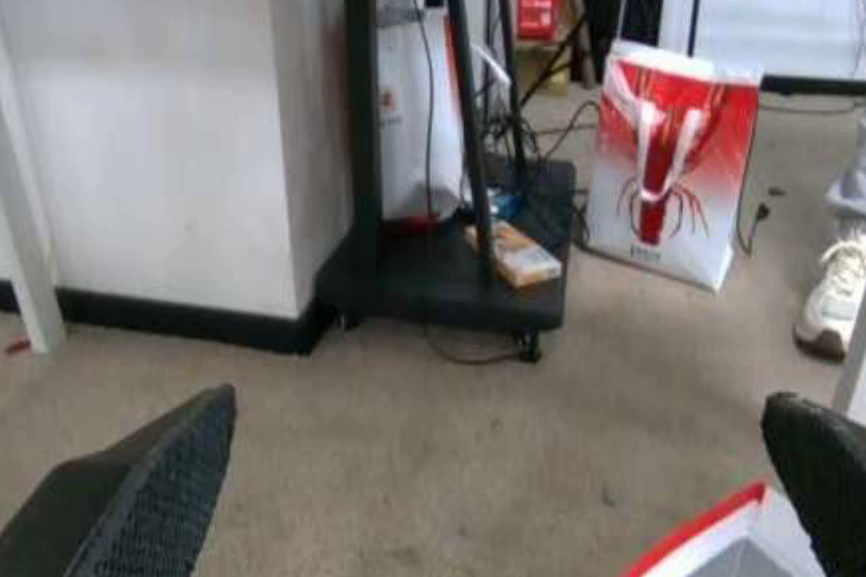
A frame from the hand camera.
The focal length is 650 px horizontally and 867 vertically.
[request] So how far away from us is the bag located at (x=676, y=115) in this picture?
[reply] 118.6 cm.
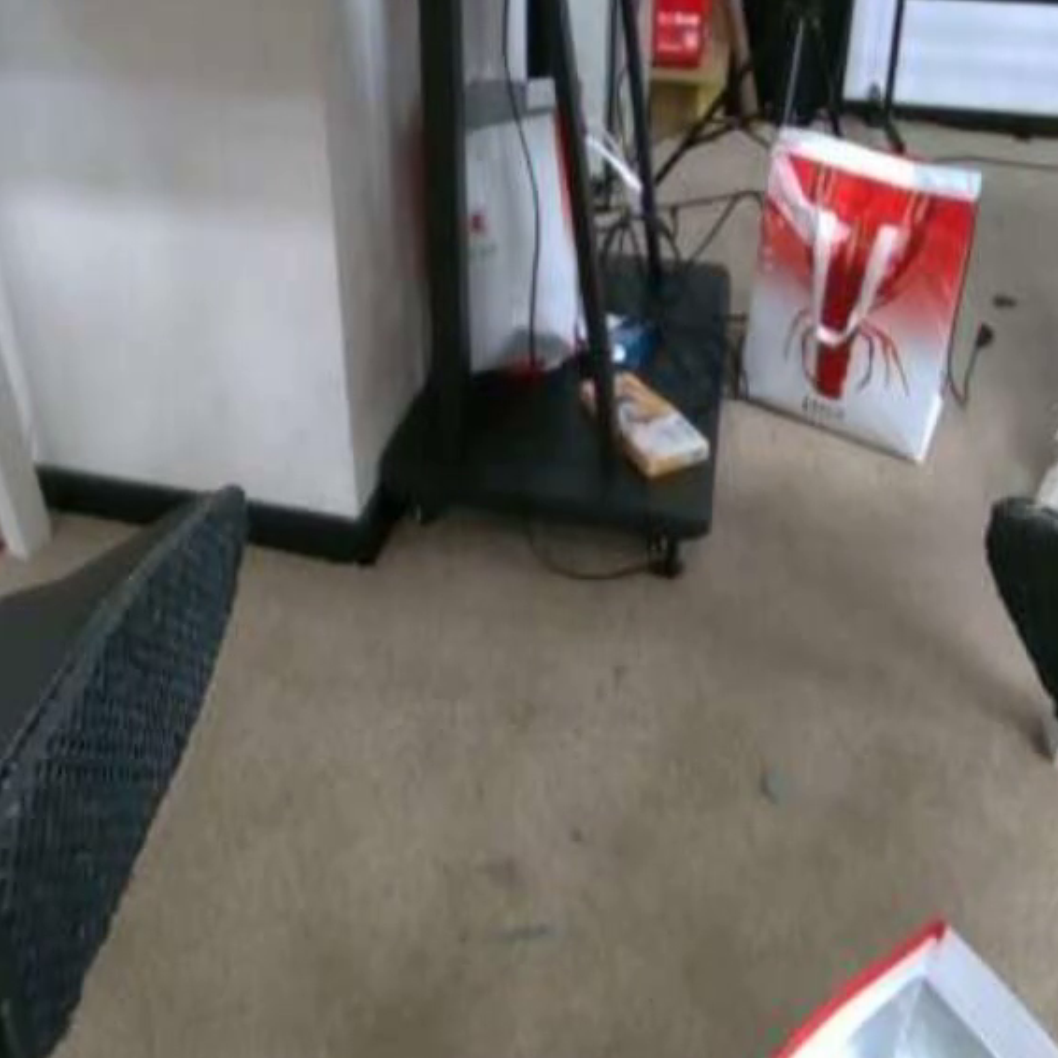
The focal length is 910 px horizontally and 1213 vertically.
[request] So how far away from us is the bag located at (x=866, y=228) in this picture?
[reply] 124.5 cm.
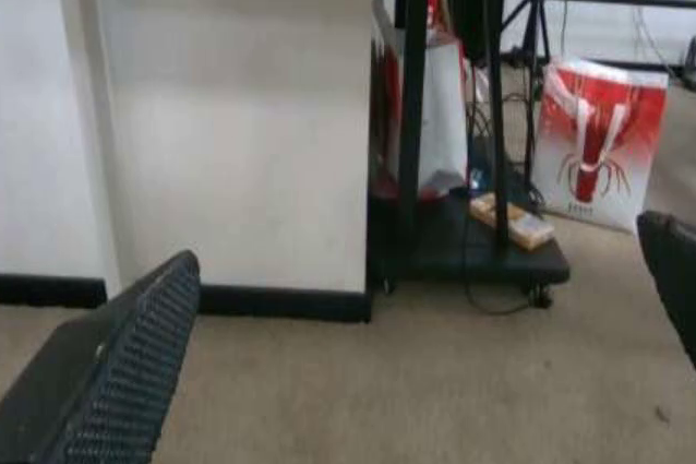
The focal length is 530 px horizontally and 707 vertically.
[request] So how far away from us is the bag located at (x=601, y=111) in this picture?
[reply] 133.0 cm.
